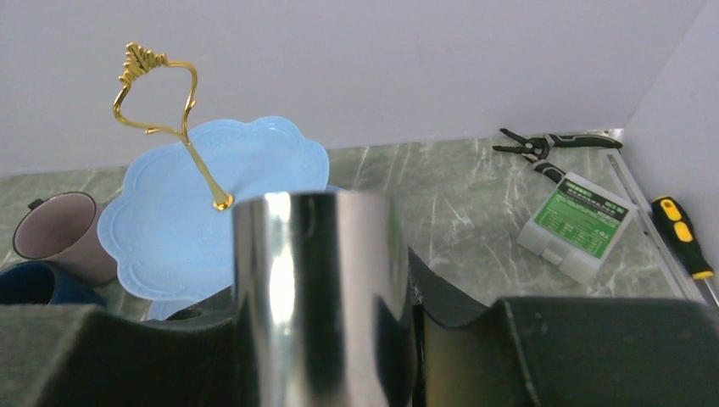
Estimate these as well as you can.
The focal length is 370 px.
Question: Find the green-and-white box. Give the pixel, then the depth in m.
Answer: x=576, y=222, 0.408 meters

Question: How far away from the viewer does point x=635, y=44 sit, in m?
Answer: The depth is 0.439 meters.

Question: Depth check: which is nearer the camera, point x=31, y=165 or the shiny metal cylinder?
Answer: It looks like the shiny metal cylinder is nearer.

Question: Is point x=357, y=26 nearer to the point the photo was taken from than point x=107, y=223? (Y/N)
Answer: N

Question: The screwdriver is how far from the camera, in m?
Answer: Estimated at 0.426 meters.

